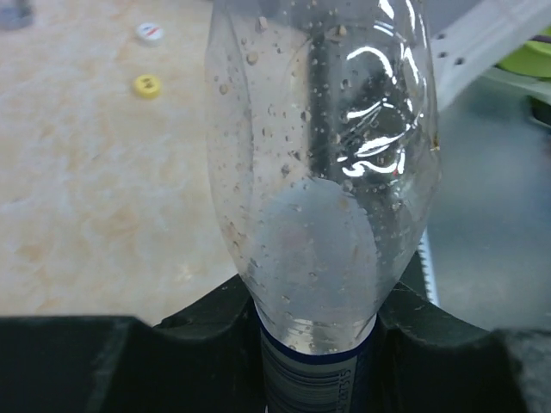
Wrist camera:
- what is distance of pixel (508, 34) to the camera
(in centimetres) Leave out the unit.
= 34.0
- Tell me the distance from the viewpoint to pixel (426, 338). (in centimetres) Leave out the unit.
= 5.9
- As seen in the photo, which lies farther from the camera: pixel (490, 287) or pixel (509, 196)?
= pixel (509, 196)
